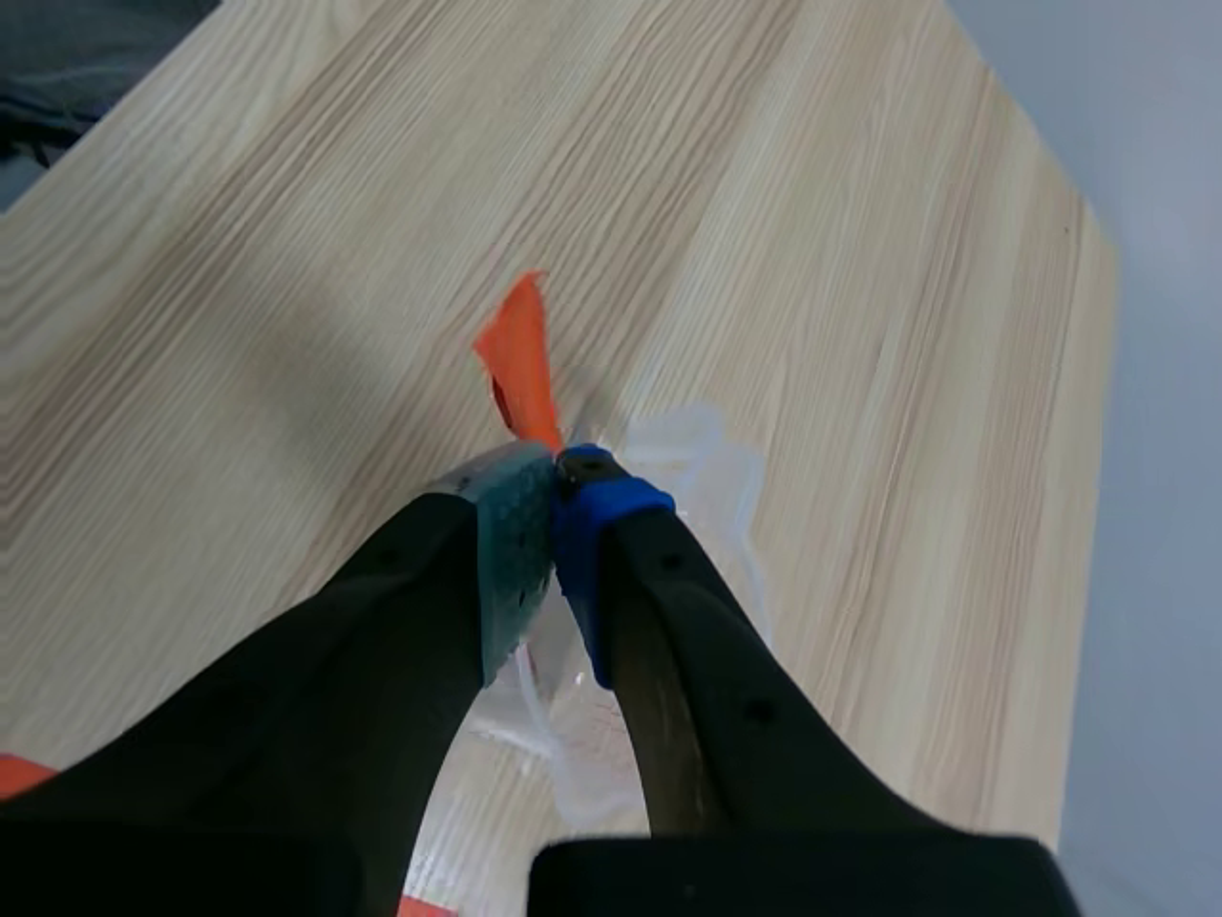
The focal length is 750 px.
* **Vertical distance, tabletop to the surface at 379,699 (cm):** 18.1
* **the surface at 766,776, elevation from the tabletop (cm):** 21.7
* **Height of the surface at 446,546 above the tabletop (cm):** 17.4
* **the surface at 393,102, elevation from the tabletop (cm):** 0.0
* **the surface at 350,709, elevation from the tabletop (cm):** 18.5
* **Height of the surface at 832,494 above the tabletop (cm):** 0.0
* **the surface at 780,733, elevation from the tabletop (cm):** 21.5
